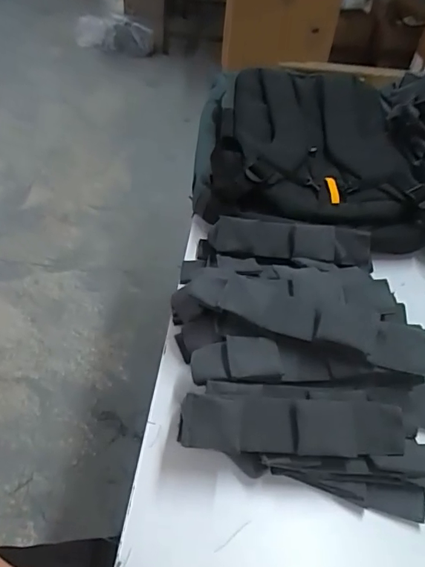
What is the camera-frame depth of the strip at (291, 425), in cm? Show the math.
Opposite edges: (178, 423), (405, 432)
Real span across the view ≈ 19.6 cm
Apparent span = √((405 − 178)² + (432 − 423)²) = 227 px
Focal length ≈ 470 px
Distance from the camera = focal length × real span / apparent span = 470 × 19.6 / 227 = 40.6 cm
